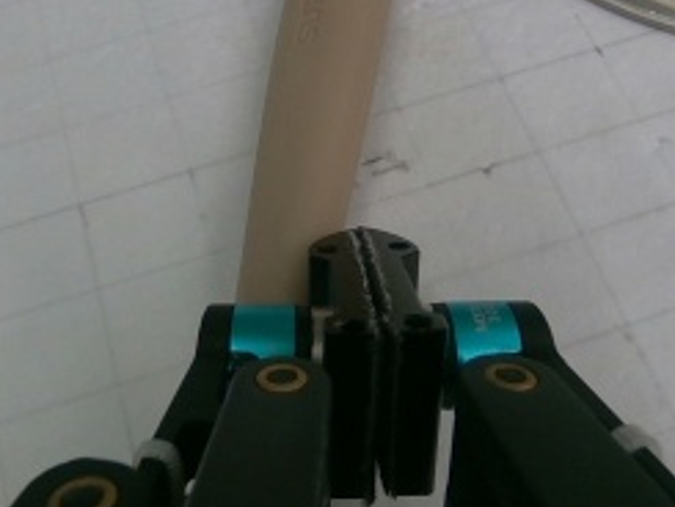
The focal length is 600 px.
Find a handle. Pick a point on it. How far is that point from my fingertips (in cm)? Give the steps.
Where the fingertips would meet: pixel (342, 295), depth: about 11.2 cm
Handle: pixel (329, 42), depth: about 10.2 cm
Ahead = object depth - fingertip depth = 10.2 - 11.2 = -1.0 cm
Right of the fingertips: about -0.3 cm
Down from the fingertips: about -4.4 cm
Total distance = sqrt(ahead^2 + right^2 + down^2) = sqrt((-1.0)^2 + (-0.3)^2 + (-4.4)^2) = 4.5 cm
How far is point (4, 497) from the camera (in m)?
0.107
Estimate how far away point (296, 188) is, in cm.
9.8
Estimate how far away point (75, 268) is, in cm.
12.1
